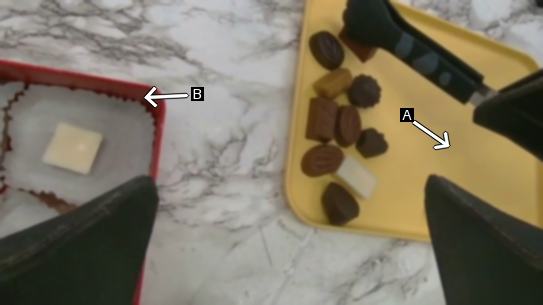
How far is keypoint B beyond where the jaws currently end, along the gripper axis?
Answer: 11.9 cm
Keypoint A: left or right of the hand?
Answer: right
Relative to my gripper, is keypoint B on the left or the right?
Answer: left
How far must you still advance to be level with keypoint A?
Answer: 19.1 cm
